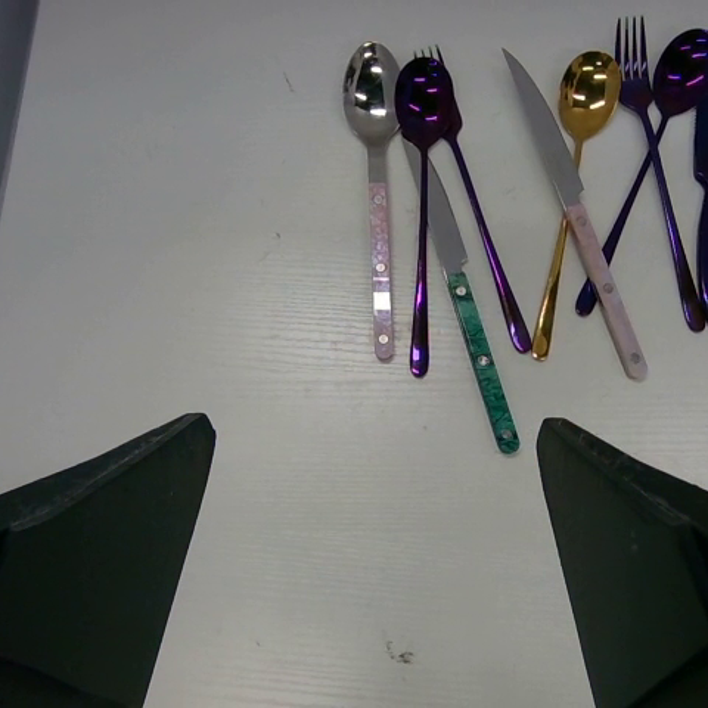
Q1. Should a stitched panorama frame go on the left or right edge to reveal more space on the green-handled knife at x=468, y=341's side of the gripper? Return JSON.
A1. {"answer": "right"}

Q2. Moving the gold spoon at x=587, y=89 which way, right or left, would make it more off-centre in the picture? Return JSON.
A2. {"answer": "right"}

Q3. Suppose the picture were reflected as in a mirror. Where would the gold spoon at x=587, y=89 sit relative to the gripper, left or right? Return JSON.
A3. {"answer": "left"}

